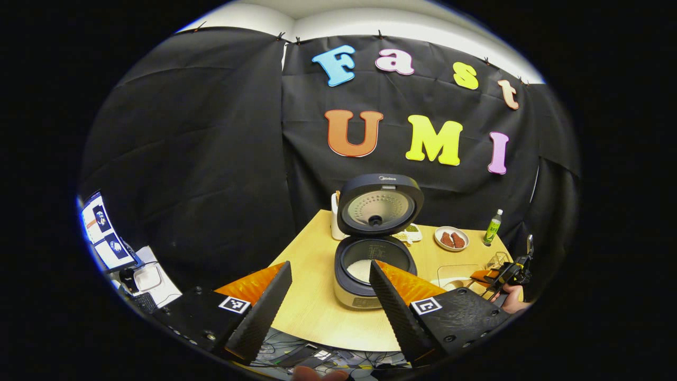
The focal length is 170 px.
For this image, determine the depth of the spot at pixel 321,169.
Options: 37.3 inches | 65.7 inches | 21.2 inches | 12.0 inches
37.3 inches
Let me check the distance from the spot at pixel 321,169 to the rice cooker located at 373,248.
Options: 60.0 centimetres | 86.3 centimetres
60.0 centimetres
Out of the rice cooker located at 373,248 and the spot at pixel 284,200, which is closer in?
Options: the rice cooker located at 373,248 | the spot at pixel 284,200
the rice cooker located at 373,248
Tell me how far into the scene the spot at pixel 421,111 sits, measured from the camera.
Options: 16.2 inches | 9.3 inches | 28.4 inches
28.4 inches
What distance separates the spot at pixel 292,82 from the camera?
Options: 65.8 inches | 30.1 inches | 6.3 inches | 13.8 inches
30.1 inches
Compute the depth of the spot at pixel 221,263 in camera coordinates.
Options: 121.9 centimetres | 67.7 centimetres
67.7 centimetres
